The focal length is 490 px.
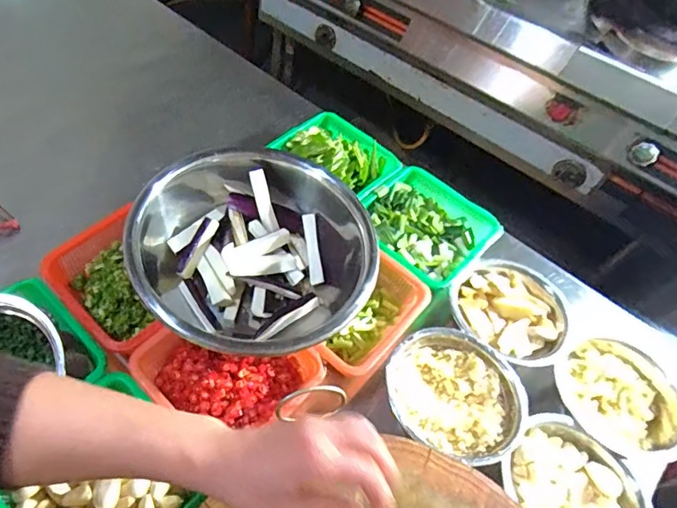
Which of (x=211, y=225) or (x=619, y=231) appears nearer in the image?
(x=211, y=225)

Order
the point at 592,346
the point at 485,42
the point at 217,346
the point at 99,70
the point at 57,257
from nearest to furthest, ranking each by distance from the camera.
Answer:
the point at 217,346 < the point at 57,257 < the point at 592,346 < the point at 99,70 < the point at 485,42

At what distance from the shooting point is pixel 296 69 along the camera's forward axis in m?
1.85

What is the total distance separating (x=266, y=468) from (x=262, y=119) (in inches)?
28.94

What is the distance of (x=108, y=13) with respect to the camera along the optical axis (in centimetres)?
102.5

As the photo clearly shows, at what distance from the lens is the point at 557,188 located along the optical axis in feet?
4.89

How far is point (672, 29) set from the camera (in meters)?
1.31

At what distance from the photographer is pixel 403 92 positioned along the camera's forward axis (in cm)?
163.5

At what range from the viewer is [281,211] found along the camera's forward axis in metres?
0.64

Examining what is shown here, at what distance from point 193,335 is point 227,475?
0.16m

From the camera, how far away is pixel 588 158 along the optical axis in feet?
4.61

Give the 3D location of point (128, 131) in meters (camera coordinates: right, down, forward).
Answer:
(-0.414, -0.238, 0.886)

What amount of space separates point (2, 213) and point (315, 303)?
483 mm

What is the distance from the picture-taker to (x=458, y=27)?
1.37m

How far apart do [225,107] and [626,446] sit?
2.664 ft

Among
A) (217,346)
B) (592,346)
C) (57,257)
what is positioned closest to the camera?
(217,346)

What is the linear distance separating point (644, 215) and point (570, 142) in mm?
267

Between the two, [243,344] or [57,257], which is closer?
[243,344]

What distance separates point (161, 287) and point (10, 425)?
12.14 inches

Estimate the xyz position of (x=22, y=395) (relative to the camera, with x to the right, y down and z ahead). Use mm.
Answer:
(-211, 94, 291)

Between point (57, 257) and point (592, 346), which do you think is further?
point (592, 346)

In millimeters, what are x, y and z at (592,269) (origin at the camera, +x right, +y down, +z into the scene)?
(707, 43, 1564)

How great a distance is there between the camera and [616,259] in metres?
1.52
